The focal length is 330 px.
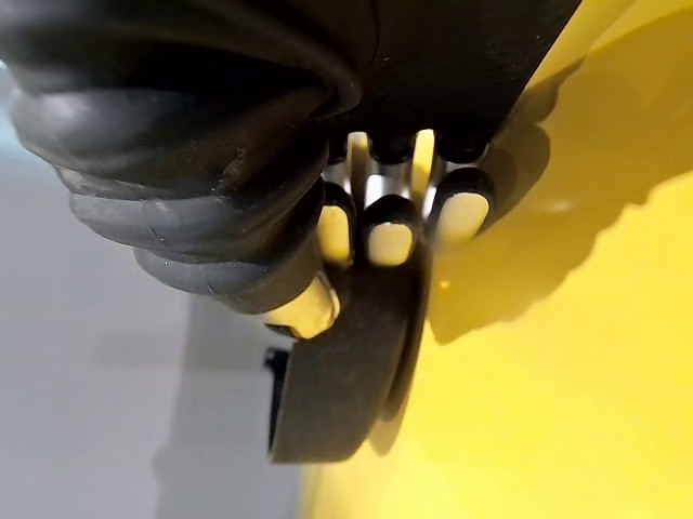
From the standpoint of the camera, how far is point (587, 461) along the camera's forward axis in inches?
3.58

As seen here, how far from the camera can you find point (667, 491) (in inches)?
2.85

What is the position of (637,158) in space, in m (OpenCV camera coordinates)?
(0.080, -0.031, 0.086)

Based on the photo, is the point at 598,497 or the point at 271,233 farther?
the point at 598,497

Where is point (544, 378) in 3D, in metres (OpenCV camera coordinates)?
(0.067, 0.034, 0.107)

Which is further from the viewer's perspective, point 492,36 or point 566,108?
point 566,108

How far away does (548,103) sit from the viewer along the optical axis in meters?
0.116

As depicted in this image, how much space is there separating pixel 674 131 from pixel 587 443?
85 millimetres

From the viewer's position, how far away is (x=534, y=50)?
6.4 centimetres

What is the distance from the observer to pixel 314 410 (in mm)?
145

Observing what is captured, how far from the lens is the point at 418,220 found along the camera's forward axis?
0.104 m

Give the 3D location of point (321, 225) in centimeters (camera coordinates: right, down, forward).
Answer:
(-0.5, -1.4, 9.4)

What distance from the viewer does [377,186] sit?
4.15 inches

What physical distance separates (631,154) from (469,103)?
1.95 inches

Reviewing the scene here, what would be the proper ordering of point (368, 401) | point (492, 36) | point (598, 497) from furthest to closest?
point (368, 401), point (598, 497), point (492, 36)

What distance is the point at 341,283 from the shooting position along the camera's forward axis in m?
0.119

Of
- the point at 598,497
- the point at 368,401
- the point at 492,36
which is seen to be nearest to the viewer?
the point at 492,36

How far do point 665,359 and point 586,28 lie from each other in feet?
0.339

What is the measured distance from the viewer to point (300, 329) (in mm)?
102

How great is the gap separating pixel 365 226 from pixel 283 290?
39mm

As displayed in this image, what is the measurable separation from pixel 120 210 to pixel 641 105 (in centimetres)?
12.5

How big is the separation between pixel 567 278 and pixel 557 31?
7.0 centimetres
